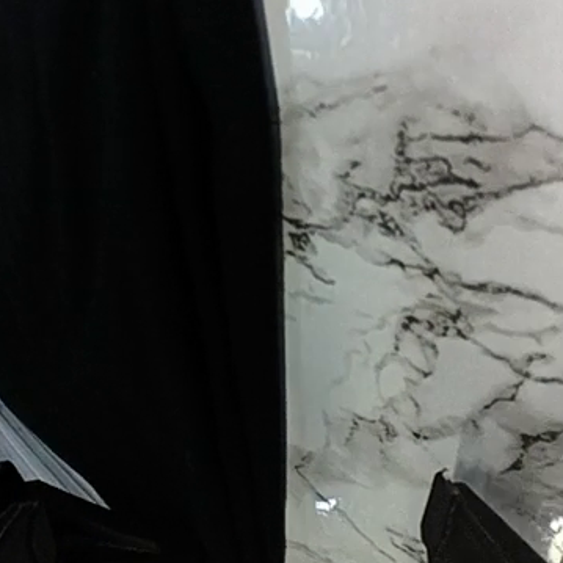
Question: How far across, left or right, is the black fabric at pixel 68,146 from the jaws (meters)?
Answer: I'd say 0.045 meters to the left.

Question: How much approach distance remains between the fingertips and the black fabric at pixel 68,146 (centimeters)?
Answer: That'd be 8.9 centimeters.

